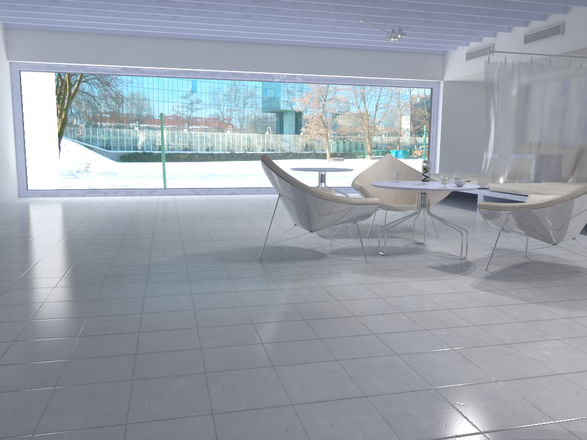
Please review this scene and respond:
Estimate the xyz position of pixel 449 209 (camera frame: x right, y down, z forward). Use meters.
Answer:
(2.08, -0.13, 6.78)

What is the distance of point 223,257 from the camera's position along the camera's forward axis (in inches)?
147

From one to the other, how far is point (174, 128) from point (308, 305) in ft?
25.6

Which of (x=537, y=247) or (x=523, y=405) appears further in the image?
(x=537, y=247)

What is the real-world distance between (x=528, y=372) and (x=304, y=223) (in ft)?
6.53

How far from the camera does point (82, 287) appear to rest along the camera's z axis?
2.90m

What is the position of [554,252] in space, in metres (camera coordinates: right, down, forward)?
(2.07, 0.26, 4.03)

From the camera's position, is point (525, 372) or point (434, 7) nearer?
point (525, 372)

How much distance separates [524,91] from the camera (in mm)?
6296

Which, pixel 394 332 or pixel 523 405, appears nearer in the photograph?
pixel 523 405

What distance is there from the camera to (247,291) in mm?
2870

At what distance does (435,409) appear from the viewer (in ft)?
5.22

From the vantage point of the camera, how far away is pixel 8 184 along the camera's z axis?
725cm

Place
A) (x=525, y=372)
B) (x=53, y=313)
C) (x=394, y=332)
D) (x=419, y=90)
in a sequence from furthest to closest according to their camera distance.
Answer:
(x=419, y=90) > (x=53, y=313) > (x=394, y=332) > (x=525, y=372)

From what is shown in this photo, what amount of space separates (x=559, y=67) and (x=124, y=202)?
6.05 metres

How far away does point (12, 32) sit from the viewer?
7.30 meters

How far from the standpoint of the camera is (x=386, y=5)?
6030mm

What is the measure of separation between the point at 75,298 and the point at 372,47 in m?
7.21

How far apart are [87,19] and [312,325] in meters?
6.24

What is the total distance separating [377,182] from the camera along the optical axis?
4.09 meters

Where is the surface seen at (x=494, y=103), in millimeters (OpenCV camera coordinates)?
(2447, -1410, 6174)

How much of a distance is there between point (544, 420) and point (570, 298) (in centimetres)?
148

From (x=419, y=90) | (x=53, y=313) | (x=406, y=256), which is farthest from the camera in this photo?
(x=419, y=90)
